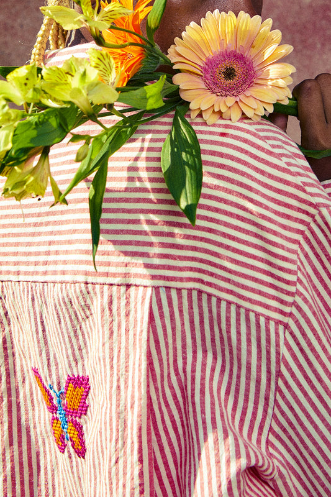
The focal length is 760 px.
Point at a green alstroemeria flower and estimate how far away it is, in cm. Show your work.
Position in the image: (77, 84)
Endpoints: (42, 72), (117, 99)
Size in pixels = sqrt((117 - 42)**2 + (99 - 72)**2) = 80 px
Real size ~ 5.5 cm
Depth = focal length * real size / size in pixels = 760 * 5.5 / 80 = 52.2 cm
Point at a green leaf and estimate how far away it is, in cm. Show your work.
Position in the image: (183, 164)
Endpoints: (177, 107), (193, 224)
Size in pixels = sqrt((193 - 177)**2 + (224 - 107)**2) = 118 px
Real size ~ 9.7 cm
Depth = focal length * real size / size in pixels = 760 * 9.7 / 118 = 62.5 cm
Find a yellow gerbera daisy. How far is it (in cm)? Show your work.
Position in the image: (231, 67)
Endpoints: (168, 54), (291, 78)
Size in pixels = sqrt((291 - 168)**2 + (78 - 54)**2) = 125 px
Real size ~ 10.7 cm
Depth = focal length * real size / size in pixels = 760 * 10.7 / 125 = 65.1 cm
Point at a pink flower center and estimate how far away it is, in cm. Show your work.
Position in the image: (228, 73)
Endpoints: (202, 74), (254, 72)
Size in pixels = sqrt((254 - 202)**2 + (74 - 72)**2) = 52 px
Real size ~ 4.5 cm
Depth = focal length * real size / size in pixels = 760 * 4.5 / 52 = 65.8 cm
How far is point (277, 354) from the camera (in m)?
0.634
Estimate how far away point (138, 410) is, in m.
0.639
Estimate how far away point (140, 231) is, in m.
0.655
